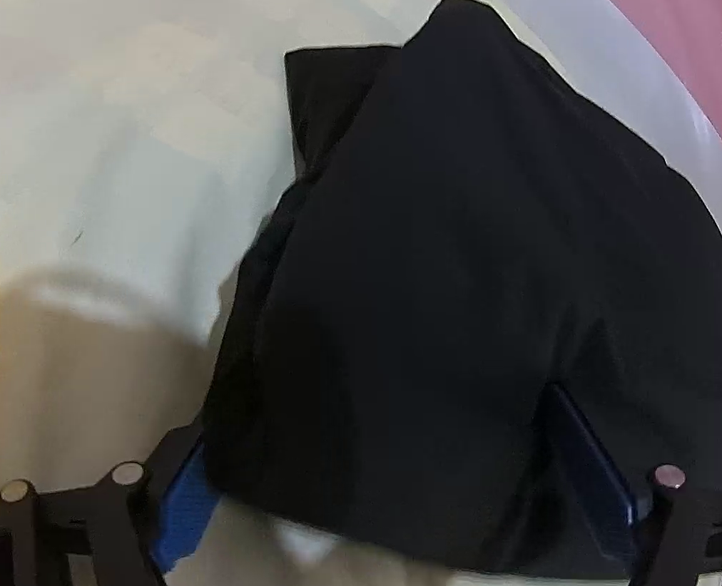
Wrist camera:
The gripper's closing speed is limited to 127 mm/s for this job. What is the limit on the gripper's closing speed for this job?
The gripper's closing speed is limited to 127 mm/s.
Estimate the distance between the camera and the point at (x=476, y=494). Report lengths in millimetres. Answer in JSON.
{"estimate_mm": 102}
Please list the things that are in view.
Black cloth, gripper fingers, pale surface
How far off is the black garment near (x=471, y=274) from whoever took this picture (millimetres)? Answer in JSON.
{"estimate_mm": 122}
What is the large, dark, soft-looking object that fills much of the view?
It appears to be a piece of black fabric, possibly a garment.
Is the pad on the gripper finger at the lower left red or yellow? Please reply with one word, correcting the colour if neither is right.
Blue
